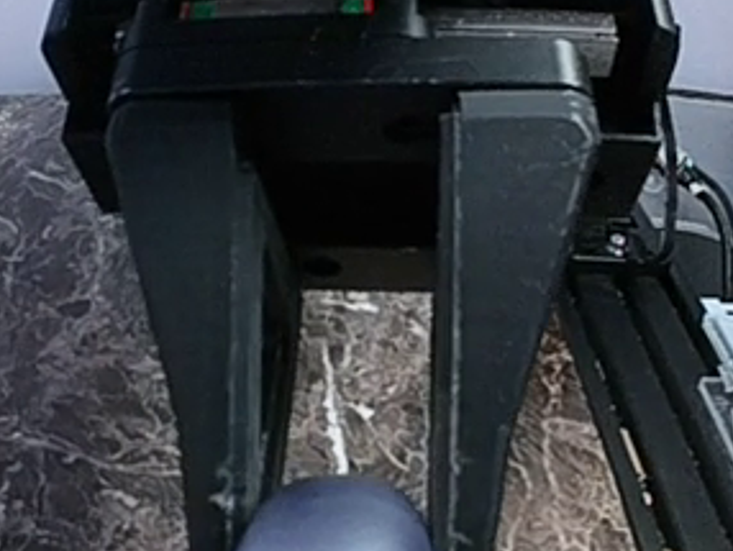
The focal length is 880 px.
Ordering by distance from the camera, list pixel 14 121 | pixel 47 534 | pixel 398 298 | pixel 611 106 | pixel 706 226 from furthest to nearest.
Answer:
1. pixel 14 121
2. pixel 706 226
3. pixel 398 298
4. pixel 47 534
5. pixel 611 106

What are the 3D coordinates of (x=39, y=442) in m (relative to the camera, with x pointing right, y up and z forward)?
(-0.132, -0.067, 0.335)

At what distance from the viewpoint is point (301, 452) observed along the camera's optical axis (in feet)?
1.133

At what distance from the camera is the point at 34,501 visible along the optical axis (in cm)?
30.9

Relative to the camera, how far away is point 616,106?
0.141 m

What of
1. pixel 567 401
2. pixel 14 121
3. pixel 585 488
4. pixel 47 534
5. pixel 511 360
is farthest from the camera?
pixel 14 121

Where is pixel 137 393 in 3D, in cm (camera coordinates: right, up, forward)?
(-9.8, -5.0, 36.6)

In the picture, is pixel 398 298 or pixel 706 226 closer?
pixel 398 298

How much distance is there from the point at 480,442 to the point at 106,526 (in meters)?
0.230

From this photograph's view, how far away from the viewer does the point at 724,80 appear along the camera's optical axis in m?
0.754

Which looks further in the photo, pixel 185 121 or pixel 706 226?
pixel 706 226

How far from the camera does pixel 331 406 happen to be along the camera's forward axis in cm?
37.1

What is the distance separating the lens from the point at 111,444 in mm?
338

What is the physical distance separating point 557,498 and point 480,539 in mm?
236

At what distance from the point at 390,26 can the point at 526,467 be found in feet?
0.846

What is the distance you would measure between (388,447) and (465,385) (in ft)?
0.807

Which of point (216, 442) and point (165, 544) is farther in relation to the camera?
point (165, 544)

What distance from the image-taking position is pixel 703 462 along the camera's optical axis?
36.1cm

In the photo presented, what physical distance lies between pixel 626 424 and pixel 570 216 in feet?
0.953

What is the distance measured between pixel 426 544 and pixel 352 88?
0.202 feet

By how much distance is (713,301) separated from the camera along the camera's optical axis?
0.467 m

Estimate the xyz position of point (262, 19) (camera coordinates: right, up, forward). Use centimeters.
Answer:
(-1.5, 3.8, 12.5)

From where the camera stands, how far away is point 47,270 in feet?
1.441
